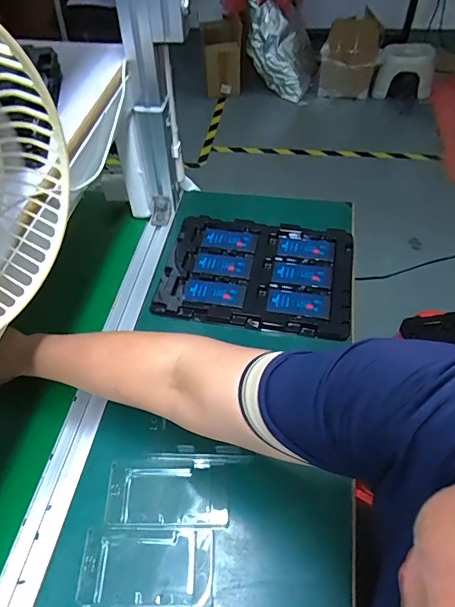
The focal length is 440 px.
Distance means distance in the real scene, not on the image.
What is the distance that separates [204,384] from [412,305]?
1.035m

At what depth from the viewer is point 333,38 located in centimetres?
240.2

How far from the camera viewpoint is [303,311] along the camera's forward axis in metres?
0.612

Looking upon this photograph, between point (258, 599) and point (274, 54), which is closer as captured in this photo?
point (258, 599)

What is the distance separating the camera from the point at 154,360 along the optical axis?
40.3 cm

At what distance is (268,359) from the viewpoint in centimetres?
35.4

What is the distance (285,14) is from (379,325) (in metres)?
1.863

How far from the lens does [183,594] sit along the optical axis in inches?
14.80

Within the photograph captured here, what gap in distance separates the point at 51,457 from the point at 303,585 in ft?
0.998

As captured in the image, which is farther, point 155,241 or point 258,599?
point 155,241

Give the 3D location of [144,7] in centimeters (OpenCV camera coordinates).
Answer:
(-10.0, -34.4, 56.8)

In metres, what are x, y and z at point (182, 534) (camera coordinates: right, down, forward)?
(-0.046, 0.235, 0.413)

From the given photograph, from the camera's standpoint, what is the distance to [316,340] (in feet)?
1.938

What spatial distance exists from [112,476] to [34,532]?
0.097 metres

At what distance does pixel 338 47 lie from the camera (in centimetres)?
239.0

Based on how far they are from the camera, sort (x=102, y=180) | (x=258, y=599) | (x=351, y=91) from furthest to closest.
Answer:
(x=351, y=91) → (x=102, y=180) → (x=258, y=599)

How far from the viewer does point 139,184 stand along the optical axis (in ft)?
2.388

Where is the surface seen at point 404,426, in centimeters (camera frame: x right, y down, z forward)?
(9.7, 6.9, 23.6)

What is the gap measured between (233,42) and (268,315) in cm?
240.5

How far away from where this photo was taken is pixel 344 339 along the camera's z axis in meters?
0.587

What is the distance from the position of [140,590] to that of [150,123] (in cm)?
60.7

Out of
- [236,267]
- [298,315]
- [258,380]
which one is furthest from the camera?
[236,267]

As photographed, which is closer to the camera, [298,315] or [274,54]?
[298,315]
